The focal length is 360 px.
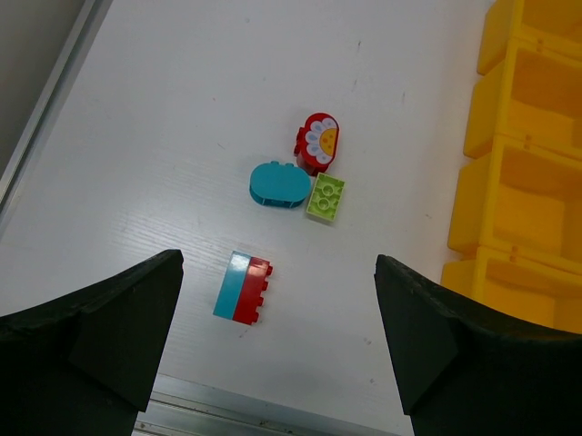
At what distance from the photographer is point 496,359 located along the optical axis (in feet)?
0.201

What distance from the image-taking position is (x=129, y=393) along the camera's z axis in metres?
0.104

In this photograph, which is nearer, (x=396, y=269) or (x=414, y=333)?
(x=414, y=333)

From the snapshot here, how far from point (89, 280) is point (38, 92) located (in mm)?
242

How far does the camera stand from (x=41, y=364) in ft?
0.222

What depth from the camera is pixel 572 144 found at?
1.512 feet

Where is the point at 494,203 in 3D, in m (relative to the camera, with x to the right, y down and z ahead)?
(0.199, -0.018, 0.347)

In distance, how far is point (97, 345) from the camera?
87 mm

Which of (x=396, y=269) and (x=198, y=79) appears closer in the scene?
(x=396, y=269)

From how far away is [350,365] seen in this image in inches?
14.74

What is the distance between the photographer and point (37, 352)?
0.218 ft

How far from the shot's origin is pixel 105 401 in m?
0.091

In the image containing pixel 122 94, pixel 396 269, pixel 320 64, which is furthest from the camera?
pixel 320 64

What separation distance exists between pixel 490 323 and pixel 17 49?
0.499 metres

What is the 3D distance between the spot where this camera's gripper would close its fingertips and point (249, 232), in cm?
24.1

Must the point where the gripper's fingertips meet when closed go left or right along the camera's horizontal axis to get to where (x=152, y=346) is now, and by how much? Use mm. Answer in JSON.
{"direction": "left", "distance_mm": 41}

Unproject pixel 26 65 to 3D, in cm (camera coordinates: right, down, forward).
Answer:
(-29.7, -17.5, 39.7)

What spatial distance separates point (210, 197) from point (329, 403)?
0.819 ft

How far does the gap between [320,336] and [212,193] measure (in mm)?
192

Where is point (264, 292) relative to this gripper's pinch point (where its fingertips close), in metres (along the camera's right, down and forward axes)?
(-0.022, 0.059, 0.227)

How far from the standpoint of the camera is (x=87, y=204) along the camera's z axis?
0.370 metres

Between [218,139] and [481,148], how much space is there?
29.9cm

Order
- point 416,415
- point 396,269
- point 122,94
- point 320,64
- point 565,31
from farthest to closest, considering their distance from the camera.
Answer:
1. point 565,31
2. point 320,64
3. point 122,94
4. point 396,269
5. point 416,415

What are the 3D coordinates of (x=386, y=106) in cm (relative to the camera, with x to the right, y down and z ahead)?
(11.7, -14.1, 43.8)

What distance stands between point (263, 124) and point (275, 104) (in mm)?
31

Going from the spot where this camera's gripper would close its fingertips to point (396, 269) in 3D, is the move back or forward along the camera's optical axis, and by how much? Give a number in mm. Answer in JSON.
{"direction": "back", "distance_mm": 28}

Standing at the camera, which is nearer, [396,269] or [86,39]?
[396,269]
